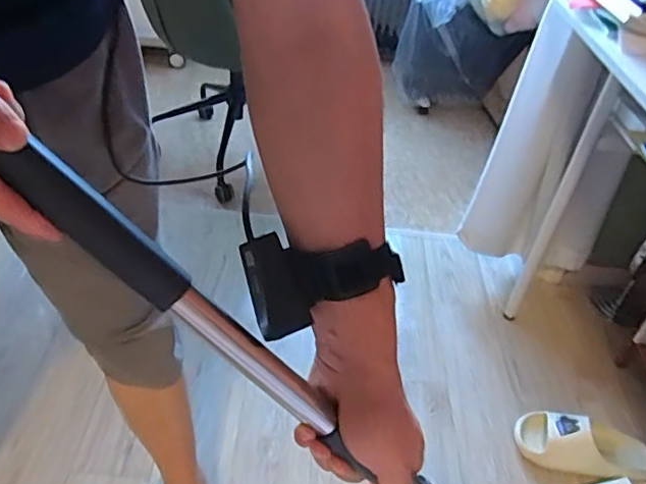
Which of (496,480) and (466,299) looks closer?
(496,480)

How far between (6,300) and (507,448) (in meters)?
1.097

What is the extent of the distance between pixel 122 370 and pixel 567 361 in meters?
1.098

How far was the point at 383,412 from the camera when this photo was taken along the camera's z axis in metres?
0.407

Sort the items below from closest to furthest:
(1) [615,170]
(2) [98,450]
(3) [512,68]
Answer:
1. (2) [98,450]
2. (1) [615,170]
3. (3) [512,68]

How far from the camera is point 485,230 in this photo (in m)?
1.518

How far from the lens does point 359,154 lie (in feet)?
1.256

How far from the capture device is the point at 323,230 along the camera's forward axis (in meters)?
0.392

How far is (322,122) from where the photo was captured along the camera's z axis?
1.227 ft

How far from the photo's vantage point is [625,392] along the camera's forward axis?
4.471 feet

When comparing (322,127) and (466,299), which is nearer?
(322,127)

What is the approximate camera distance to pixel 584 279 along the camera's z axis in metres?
1.603

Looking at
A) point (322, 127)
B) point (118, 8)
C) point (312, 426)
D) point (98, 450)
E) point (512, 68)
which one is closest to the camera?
point (322, 127)

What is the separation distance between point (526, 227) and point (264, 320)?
118.9cm

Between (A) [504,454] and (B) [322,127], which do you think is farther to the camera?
(A) [504,454]

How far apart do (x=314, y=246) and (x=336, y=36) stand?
13.6 centimetres

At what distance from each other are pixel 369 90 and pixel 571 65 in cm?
100.4

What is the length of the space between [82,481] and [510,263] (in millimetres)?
1194

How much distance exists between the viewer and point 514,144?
4.555ft

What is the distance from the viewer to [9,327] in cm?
122.5

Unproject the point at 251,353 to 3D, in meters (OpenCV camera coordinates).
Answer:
(-0.048, 0.074, 0.393)

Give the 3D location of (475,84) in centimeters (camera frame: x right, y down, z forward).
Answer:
(56.5, -59.2, 217.0)

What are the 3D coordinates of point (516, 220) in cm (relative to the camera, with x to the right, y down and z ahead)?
(47.5, -5.6, 145.7)
